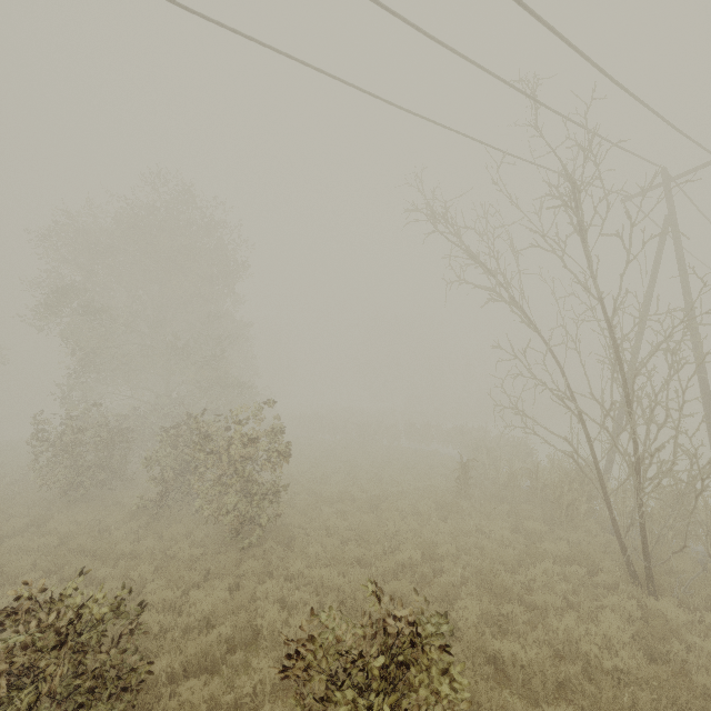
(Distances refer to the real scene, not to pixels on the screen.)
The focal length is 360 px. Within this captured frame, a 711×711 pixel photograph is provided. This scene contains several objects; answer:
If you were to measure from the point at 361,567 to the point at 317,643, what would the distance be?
657cm

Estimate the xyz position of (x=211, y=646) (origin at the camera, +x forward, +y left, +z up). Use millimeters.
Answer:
(6242, 2526, -5101)

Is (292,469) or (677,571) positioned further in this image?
(292,469)

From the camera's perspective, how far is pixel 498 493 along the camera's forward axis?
45.3 feet

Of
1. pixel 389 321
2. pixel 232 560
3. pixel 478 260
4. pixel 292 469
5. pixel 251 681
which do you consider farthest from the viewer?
pixel 389 321

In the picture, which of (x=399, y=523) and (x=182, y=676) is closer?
(x=182, y=676)

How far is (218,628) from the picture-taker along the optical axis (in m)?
6.41

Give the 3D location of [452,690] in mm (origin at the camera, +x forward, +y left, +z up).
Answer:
(3697, -1011, -3484)

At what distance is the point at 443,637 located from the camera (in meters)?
4.07

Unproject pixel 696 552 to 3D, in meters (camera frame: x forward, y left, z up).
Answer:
(9.16, -8.78, -5.08)

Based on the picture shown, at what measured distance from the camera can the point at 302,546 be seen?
1002cm

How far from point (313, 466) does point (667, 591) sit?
1493 centimetres

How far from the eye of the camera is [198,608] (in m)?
7.25

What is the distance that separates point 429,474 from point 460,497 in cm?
310

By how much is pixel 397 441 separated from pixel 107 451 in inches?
765

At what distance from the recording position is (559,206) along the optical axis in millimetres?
7484

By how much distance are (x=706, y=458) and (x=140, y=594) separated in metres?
31.1

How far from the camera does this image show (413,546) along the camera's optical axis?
9414mm

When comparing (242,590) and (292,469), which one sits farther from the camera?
(292,469)

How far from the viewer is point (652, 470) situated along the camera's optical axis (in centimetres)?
1977

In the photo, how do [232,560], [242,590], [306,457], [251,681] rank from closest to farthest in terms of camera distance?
[251,681] → [242,590] → [232,560] → [306,457]
